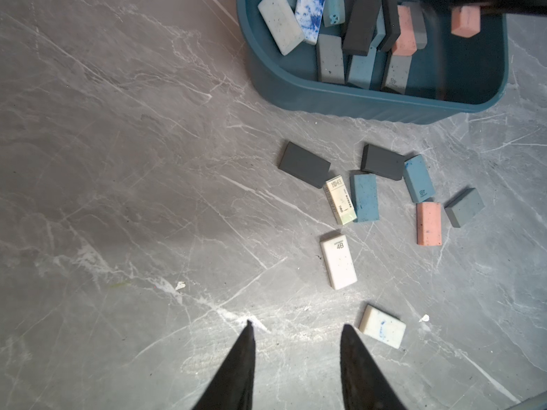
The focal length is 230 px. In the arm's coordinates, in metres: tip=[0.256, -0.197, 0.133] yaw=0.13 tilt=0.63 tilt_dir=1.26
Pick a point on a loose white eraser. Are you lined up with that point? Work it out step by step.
Loose white eraser: at (382, 326)
Where the gripper would land if lowered vertically: (260, 278)
Offset right in the picture ≈ 0.118 m
Offset up in the picture ≈ -0.049 m
Picture right, in the arm's axes = (cos(yaw), sin(yaw)) = (cos(0.13), sin(0.13)) = (0.992, 0.130)
Picture up, in the arm's axes = (-sin(yaw), cos(yaw)) = (-0.130, 0.992)
Move = offset right × picture right + offset up × picture up = 0.118 × (0.992, 0.130) + (-0.049) × (-0.130, 0.992) = (0.123, -0.033) m
Goal = tip + move = (0.256, -0.197) + (0.123, -0.033) = (0.379, -0.230) m
Length of the move = √(0.123² + (-0.033)²) = 0.127 m
Lined up (within 0.02 m)? 0.127 ≥ 0.02, so no
